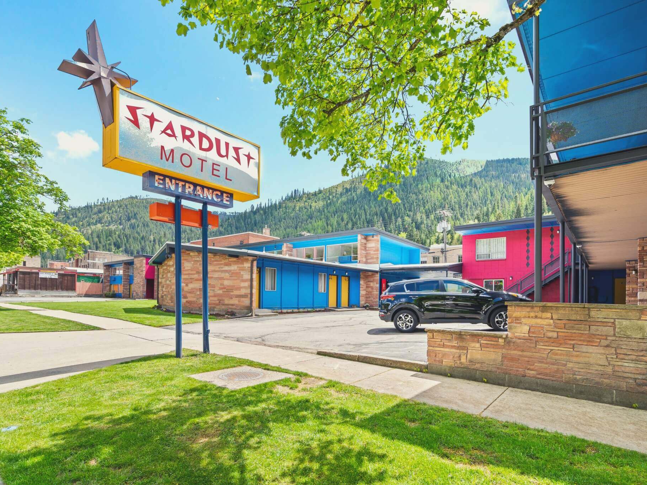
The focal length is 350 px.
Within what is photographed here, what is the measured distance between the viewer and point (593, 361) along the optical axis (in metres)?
4.78

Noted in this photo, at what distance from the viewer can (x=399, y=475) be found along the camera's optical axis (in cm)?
277

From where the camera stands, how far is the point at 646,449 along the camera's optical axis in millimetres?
3330

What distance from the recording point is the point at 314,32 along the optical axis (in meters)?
5.23

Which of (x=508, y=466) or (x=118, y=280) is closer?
(x=508, y=466)

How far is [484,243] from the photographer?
26.0 metres

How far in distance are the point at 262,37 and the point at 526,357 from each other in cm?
604

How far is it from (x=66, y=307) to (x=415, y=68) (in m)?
26.1

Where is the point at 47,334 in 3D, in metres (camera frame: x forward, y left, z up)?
(11.04, 8.70, -2.89)

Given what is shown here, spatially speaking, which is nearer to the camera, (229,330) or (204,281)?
(204,281)

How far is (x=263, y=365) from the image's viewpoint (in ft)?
22.3

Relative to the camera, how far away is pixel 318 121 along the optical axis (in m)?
5.67

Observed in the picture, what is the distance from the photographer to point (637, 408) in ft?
14.5

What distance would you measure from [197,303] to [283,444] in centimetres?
1758

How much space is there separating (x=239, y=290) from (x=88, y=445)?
16033mm

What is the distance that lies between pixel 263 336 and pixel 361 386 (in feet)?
21.2

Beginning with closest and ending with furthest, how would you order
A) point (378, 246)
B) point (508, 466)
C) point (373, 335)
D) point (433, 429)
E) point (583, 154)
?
point (508, 466) < point (433, 429) < point (583, 154) < point (373, 335) < point (378, 246)

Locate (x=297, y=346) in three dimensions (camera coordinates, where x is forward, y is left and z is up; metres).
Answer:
(9.31, 0.70, -2.75)

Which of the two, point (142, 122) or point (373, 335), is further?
point (373, 335)

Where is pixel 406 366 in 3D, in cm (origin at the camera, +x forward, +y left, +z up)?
(662, -156, -233)

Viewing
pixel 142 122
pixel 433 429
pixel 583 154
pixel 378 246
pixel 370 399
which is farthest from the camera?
pixel 378 246

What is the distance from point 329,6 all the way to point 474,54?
227 cm

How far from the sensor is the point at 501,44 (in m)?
5.85
